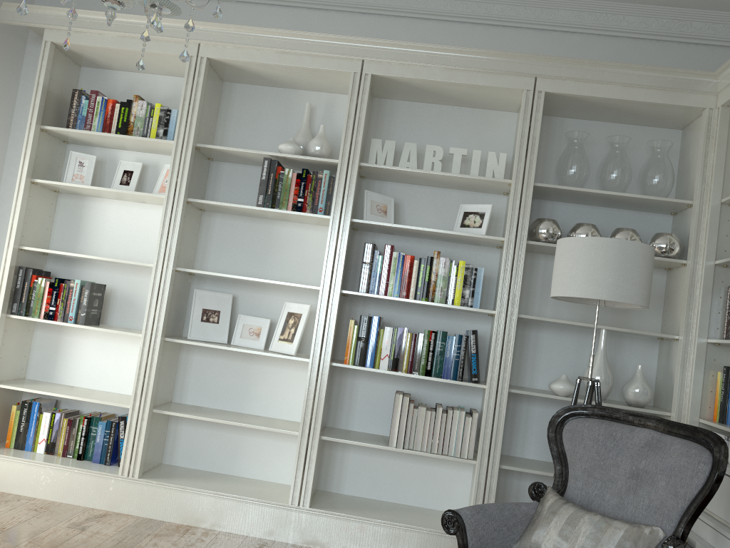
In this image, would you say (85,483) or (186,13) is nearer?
(85,483)

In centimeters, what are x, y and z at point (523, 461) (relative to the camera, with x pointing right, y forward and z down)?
(90, 360, 106)

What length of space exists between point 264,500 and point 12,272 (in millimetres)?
1989

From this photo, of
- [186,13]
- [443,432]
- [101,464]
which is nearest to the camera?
[443,432]

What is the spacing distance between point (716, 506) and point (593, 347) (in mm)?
946

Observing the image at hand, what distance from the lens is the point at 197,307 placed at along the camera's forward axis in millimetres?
3768

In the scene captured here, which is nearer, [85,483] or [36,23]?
[85,483]

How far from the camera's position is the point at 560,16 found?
3.87 metres

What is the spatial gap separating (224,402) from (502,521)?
1994 mm

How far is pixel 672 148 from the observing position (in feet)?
12.4

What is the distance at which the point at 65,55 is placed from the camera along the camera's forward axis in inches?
157

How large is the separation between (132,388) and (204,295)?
67 centimetres

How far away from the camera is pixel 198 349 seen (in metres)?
3.93

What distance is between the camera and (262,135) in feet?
13.2

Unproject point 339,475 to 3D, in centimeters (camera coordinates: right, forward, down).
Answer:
(-15, 379, 121)

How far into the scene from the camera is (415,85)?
3.67 metres

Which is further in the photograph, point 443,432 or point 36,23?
point 36,23

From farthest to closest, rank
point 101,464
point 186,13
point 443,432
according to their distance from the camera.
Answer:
point 186,13 > point 101,464 > point 443,432

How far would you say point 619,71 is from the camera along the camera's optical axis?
3451 mm

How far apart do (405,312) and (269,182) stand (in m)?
1.12

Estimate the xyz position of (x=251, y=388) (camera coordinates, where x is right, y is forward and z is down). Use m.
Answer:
(-0.70, 3.88, 0.70)

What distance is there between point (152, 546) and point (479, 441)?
68.4 inches

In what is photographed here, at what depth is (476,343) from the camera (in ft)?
11.4
